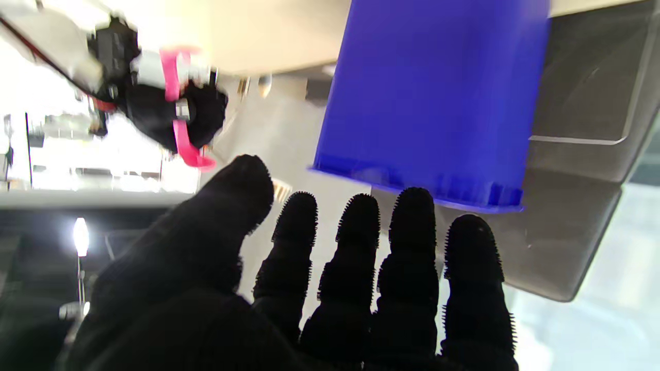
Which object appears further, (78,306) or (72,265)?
(72,265)

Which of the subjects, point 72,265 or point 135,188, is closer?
point 72,265

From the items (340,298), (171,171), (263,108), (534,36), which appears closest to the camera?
(340,298)

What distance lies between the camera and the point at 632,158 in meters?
0.331

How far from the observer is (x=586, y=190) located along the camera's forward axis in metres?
0.359

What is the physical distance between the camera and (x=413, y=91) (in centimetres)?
28.1

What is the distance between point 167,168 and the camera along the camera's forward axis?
18.356 feet

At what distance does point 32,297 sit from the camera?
10.678 ft

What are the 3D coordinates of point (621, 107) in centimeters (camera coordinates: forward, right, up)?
(34.3, 37.2, 10.6)

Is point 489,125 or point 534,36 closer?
point 489,125

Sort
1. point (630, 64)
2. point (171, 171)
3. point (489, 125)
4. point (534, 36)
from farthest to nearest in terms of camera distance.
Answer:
point (171, 171)
point (630, 64)
point (534, 36)
point (489, 125)

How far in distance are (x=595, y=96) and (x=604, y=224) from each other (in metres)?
0.168

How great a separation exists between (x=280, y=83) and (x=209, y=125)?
0.686m

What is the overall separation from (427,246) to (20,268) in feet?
17.120

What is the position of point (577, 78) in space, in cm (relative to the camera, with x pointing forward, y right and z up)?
(37.7, 34.8, 15.7)

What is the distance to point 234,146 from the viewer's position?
1039mm

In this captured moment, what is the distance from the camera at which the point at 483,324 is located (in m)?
0.097

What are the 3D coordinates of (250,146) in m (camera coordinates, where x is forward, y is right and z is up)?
(1.007, -0.258, 0.167)

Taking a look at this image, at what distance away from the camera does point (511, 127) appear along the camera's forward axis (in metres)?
0.260

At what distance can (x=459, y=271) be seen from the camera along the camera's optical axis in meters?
0.106

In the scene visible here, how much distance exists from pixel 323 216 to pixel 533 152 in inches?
20.94

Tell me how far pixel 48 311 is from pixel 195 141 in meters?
4.413

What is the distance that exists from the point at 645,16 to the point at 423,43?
30.5cm
